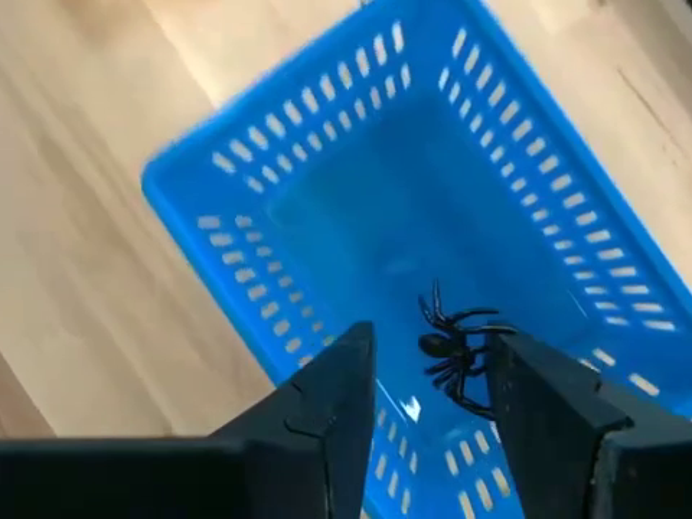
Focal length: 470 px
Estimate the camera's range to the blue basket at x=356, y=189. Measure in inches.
7.6 inches from the camera.
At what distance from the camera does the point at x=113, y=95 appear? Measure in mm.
Maybe 209 millimeters.
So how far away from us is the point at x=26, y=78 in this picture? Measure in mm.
213 millimeters from the camera.
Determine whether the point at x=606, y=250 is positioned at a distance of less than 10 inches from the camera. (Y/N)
Y
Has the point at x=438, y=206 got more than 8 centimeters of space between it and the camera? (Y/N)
Y
